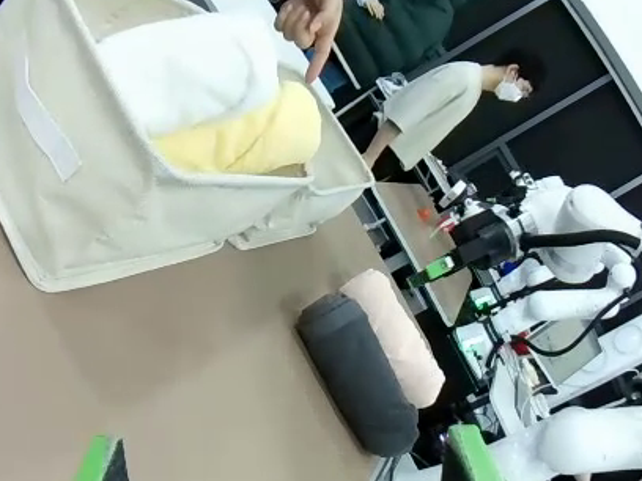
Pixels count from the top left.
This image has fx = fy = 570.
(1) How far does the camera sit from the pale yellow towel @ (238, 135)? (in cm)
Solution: 50 centimetres.
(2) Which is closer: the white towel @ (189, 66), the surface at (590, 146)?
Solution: The white towel @ (189, 66).
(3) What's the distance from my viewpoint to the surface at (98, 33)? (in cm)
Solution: 48 centimetres.
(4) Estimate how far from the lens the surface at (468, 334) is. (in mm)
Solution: 1929 millimetres.
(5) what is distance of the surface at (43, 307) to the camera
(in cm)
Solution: 36 centimetres.
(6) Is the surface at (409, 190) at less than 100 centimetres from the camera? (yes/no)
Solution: No.
